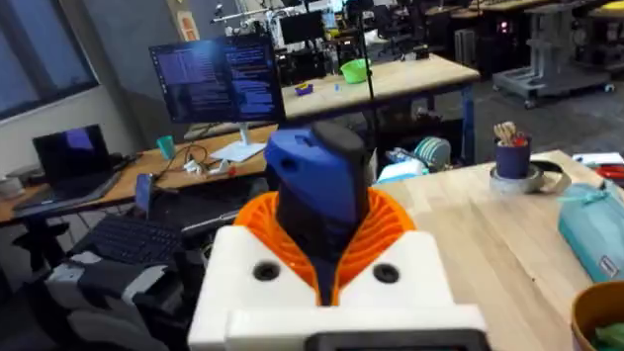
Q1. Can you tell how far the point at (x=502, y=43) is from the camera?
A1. Roughly 4.12 m from the viewpoint.

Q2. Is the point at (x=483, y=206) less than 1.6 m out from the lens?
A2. Yep

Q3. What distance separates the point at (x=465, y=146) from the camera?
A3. I'd estimate 2.21 m.

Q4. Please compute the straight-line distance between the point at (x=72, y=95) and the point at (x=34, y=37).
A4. I'd say 0.42 m.

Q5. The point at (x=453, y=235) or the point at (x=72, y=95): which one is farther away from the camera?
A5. The point at (x=72, y=95) is more distant.

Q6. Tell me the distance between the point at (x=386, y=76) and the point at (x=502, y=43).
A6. My estimate is 2.54 m.

